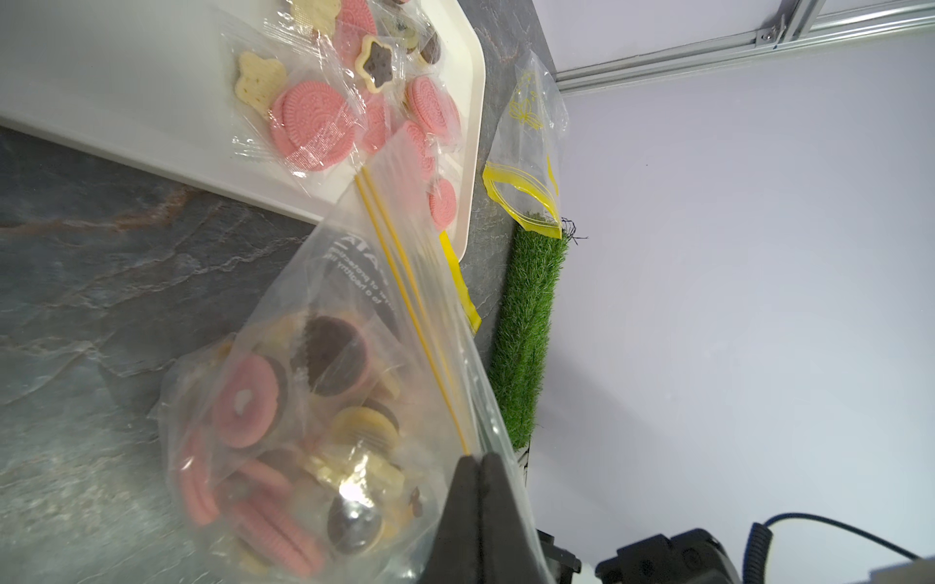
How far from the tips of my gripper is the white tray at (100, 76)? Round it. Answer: 8 in away.
